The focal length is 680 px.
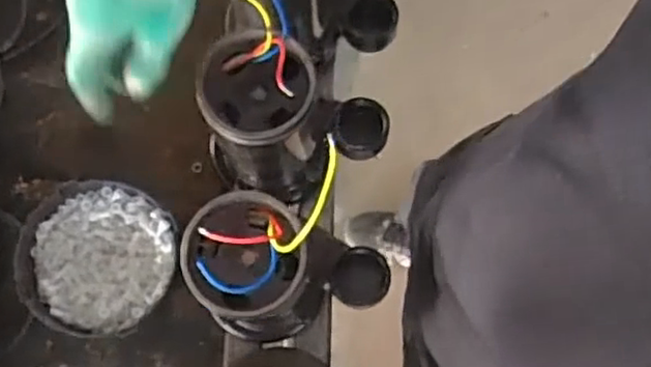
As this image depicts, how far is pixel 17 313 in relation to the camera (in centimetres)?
63.4

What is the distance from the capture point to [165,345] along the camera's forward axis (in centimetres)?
63.9

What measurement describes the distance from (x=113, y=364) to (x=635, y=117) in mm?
525

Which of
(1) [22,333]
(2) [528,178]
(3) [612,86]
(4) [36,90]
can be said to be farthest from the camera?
(4) [36,90]

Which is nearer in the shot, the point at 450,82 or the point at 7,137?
the point at 7,137

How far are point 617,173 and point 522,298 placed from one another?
3.71 inches

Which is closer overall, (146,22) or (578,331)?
(578,331)

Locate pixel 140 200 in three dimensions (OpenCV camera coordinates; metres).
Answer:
(-0.176, 0.016, 0.640)

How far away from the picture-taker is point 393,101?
126.9 cm

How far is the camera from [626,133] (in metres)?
0.285

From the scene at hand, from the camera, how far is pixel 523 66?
1.276 metres

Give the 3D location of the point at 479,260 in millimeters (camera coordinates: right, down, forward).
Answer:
(93, 47, 415)

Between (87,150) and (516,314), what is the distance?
0.495 metres

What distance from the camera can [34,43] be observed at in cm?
70.5

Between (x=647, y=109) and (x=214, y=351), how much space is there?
476 mm

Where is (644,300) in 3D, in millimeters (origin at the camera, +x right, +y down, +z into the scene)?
(123, 45, 268)

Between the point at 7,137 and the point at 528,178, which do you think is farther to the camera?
the point at 7,137

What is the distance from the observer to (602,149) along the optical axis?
30.1cm

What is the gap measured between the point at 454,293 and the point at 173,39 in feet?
0.807

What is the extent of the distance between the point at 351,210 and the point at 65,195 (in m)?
0.836

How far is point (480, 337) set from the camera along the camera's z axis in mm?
393

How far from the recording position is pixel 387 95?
1260mm

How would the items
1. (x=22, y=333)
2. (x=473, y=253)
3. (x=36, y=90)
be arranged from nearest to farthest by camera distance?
(x=473, y=253) → (x=22, y=333) → (x=36, y=90)
